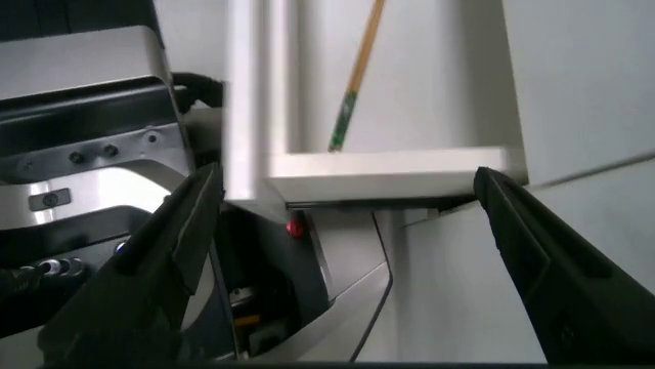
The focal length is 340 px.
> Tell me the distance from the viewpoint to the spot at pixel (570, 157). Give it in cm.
In this image, the depth of the spot at pixel (570, 157) is roughly 15.1cm.
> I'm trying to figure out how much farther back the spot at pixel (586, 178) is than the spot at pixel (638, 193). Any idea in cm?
Relative to the spot at pixel (638, 193), the spot at pixel (586, 178) is further back by 2.5cm.
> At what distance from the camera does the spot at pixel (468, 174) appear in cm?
The distance between the lens and the spot at pixel (468, 174) is 24.9cm.
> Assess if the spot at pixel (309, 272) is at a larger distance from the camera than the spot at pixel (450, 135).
Yes.
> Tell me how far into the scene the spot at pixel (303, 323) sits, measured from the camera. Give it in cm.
The scene depth at the spot at pixel (303, 323) is 48.1cm.
